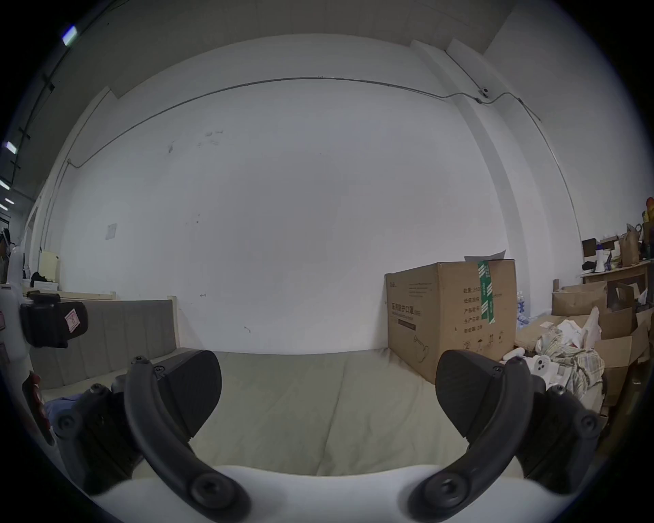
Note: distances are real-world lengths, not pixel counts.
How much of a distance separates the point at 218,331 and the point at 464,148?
2.88 m

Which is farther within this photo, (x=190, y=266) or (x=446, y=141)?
(x=446, y=141)

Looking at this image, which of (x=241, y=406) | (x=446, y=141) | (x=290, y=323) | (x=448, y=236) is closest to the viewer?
(x=241, y=406)

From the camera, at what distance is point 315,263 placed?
1250mm

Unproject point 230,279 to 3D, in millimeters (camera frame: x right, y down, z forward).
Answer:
(-652, 120, 1197)

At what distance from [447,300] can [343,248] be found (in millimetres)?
762

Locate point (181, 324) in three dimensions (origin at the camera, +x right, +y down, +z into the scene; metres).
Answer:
(-1.071, 0.460, 1.118)

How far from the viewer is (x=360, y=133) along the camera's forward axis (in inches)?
56.59

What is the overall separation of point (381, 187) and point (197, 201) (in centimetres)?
144.3

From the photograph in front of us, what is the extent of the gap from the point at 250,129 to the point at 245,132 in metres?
0.06

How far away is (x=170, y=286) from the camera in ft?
3.77

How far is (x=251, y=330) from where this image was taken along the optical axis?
1.16 m

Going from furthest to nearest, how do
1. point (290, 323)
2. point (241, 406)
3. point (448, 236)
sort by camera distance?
point (448, 236) > point (290, 323) > point (241, 406)

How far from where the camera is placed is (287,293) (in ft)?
3.97

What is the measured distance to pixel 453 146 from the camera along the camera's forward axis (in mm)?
1521

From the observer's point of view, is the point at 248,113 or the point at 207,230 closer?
the point at 207,230

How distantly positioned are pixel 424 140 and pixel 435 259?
1175 mm

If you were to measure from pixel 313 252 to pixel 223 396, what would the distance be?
959 mm

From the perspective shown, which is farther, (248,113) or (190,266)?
(248,113)

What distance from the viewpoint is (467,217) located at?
138.7cm

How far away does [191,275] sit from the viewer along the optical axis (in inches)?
46.36

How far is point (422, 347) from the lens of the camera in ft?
2.44

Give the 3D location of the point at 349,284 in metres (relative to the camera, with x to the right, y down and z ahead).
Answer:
(0.145, 0.149, 1.242)
